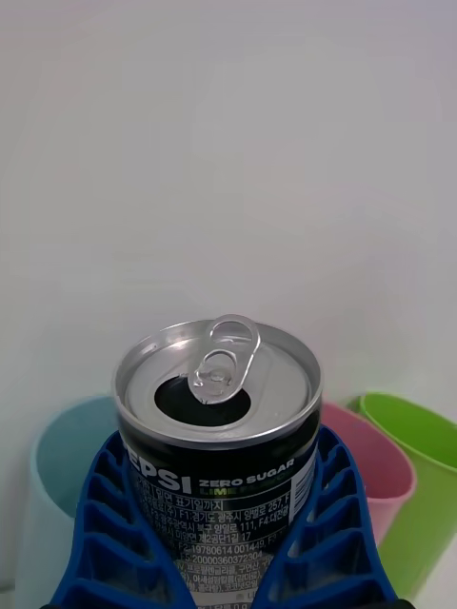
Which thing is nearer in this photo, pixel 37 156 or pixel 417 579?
pixel 37 156

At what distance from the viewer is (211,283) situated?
34.7 cm

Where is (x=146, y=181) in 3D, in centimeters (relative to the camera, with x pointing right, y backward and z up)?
(-6.4, -29.5, 9.9)

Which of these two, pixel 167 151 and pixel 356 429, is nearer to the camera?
pixel 167 151

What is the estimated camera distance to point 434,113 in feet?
1.312

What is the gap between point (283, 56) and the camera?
0.315 meters

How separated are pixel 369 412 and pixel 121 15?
1.627 ft

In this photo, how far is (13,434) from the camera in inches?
12.39

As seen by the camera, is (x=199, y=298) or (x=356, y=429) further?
(x=356, y=429)

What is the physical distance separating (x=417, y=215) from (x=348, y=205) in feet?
0.342

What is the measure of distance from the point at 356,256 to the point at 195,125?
0.722 ft

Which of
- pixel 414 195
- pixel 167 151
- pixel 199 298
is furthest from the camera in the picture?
pixel 414 195

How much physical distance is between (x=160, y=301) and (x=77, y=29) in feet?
0.668

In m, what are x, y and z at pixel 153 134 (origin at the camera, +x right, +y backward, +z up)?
(-0.057, -0.288, 0.133)

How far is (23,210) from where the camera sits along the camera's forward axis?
0.265 m

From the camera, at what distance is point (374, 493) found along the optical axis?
0.391m

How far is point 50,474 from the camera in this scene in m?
0.296

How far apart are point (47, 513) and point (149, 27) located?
0.329 m

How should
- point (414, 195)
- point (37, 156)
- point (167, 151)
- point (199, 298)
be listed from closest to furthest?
point (37, 156) < point (167, 151) < point (199, 298) < point (414, 195)

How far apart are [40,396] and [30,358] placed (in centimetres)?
3.7

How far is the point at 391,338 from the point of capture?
1.583 ft

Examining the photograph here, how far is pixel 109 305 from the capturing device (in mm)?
314

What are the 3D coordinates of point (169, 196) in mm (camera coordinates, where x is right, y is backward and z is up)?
(-47, -306, 90)
